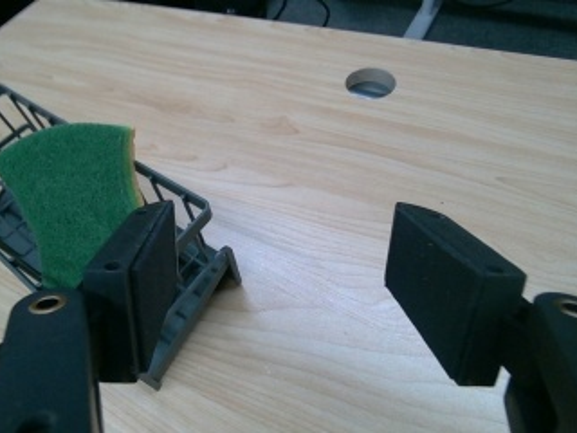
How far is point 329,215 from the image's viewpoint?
321mm

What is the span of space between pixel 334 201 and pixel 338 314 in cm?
9.7

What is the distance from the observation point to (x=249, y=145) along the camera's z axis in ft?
1.217

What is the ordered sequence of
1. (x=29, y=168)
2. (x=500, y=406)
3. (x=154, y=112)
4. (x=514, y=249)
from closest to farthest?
(x=29, y=168) → (x=500, y=406) → (x=514, y=249) → (x=154, y=112)

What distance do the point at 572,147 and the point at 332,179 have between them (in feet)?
0.646

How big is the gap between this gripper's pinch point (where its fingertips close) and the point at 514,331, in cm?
6.0

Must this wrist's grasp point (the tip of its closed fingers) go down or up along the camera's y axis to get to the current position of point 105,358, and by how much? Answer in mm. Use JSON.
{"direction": "down", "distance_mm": 20}

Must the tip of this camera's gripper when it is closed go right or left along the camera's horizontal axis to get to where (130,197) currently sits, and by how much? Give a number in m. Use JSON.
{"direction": "left", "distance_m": 0.085}

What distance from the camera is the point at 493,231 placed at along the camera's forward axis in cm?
30.5

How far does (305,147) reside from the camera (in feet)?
1.198

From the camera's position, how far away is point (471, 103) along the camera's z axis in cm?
38.2

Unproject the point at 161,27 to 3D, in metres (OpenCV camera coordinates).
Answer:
(-0.166, -0.247, 0.497)

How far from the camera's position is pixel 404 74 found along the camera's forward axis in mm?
412

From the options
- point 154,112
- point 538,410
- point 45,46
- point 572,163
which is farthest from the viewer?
point 45,46

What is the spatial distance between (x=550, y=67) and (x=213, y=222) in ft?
1.169

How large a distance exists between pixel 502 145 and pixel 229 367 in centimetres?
28.8

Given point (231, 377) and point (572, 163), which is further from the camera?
point (572, 163)

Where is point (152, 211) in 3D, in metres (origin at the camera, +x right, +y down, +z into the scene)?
(-0.032, -0.001, 0.090)

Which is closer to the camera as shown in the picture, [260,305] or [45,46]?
[260,305]

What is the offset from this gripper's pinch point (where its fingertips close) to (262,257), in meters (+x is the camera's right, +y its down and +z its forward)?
(-0.018, 0.025, 0.191)

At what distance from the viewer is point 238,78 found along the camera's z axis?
42.8 centimetres

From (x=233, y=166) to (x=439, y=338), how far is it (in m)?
0.293

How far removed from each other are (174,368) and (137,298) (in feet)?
0.704

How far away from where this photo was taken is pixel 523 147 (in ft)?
1.142

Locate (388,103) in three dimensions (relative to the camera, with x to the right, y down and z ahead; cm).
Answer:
(9.6, -10.9, 39.0)

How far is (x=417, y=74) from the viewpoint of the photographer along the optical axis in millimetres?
410

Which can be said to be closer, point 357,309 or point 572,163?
point 357,309
